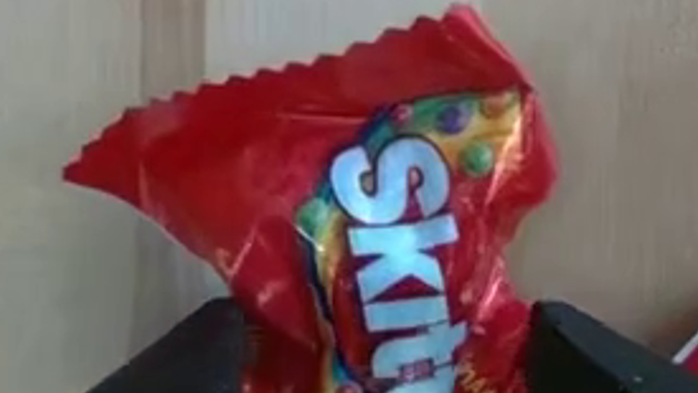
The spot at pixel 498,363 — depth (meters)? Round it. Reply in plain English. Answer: From the viewpoint of this photo, the spot at pixel 498,363 is 0.10 m away.
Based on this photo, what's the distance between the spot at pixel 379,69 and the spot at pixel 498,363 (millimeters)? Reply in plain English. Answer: The actual distance between the spot at pixel 379,69 and the spot at pixel 498,363 is close to 39 mm.
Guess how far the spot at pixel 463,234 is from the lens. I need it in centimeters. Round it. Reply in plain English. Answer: The distance from the camera to the spot at pixel 463,234 is 10 cm.
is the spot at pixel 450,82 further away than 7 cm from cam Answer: yep
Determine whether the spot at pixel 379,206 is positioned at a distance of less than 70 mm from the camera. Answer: nope
